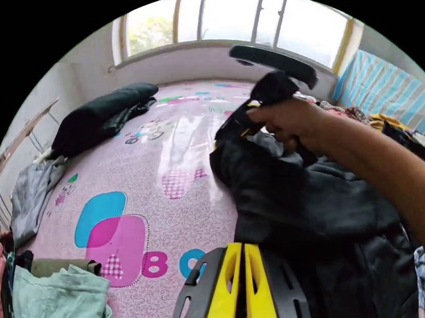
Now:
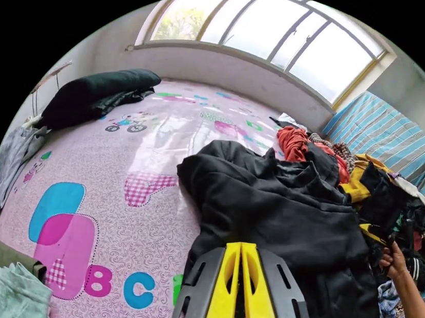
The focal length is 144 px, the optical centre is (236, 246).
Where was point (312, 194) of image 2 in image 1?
[334, 164]
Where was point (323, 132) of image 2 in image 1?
[333, 98]
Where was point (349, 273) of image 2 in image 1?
[383, 237]
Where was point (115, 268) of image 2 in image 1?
[169, 251]
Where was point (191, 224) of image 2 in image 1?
[229, 203]
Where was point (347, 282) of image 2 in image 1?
[382, 245]
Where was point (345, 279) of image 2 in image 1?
[380, 243]
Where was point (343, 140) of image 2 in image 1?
[354, 102]
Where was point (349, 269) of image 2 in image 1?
[383, 234]
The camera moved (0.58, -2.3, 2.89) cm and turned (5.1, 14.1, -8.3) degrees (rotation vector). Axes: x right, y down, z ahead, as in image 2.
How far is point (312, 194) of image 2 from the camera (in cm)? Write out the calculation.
Match in image 1: (334, 164)
Lens distortion: too large to triangulate
Estimated depth: about 38.0 cm
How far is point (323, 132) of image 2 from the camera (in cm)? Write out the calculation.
Match in image 1: (333, 98)
Lens distortion: too large to triangulate
Estimated depth: about 139.2 cm
